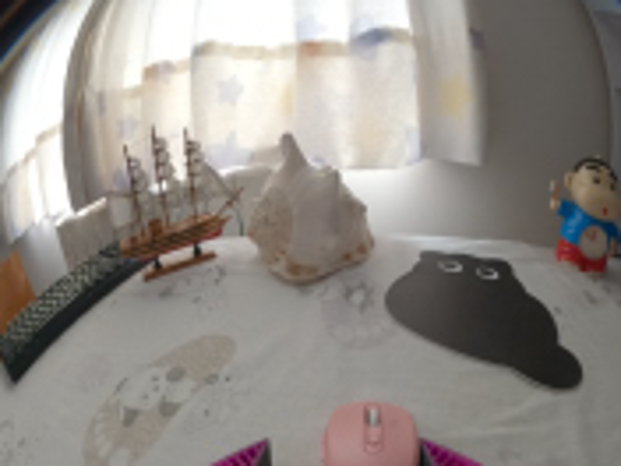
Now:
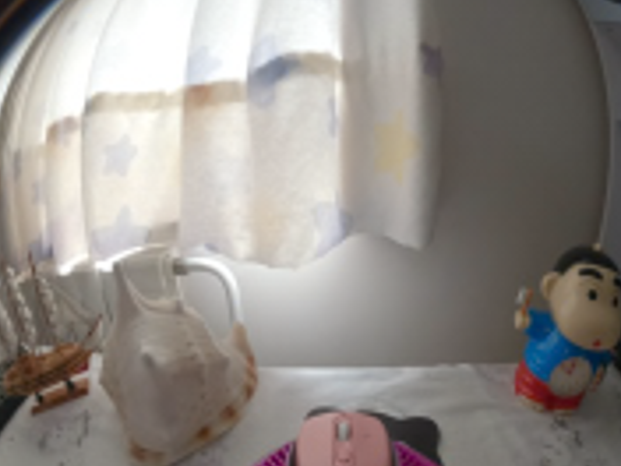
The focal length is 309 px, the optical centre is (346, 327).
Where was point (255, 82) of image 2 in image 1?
[358, 44]
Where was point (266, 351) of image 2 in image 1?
hidden
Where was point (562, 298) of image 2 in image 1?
[578, 186]
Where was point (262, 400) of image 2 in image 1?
[382, 248]
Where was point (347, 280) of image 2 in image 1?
[421, 193]
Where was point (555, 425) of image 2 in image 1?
[589, 278]
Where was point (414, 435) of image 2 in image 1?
[496, 266]
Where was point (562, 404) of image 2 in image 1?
[592, 266]
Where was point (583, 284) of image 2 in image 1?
[590, 174]
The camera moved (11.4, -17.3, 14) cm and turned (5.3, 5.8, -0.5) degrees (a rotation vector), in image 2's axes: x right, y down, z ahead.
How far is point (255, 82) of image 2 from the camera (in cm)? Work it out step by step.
Match in image 1: (358, 44)
Lens distortion: too large to triangulate
Depth: about 31.9 cm
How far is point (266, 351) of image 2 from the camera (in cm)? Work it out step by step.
Match in image 1: hidden, so can't triangulate
Depth: about 68.4 cm
